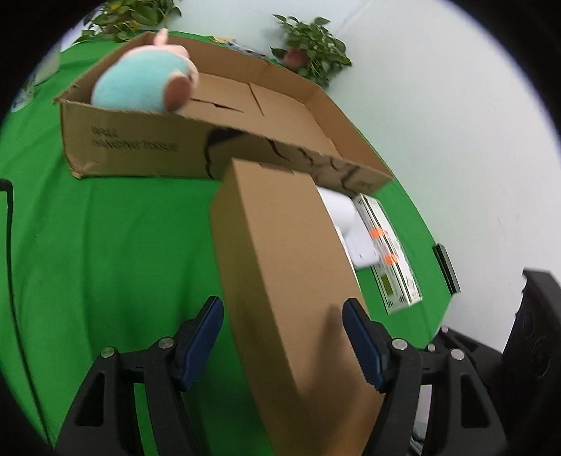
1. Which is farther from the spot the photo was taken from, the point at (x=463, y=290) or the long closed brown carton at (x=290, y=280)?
point at (x=463, y=290)
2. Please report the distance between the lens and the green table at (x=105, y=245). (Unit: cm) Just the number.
11.2
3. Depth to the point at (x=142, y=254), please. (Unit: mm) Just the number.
126
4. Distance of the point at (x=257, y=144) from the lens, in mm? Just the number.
168
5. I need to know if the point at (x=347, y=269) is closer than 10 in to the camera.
Yes
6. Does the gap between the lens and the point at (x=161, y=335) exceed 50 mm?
Yes
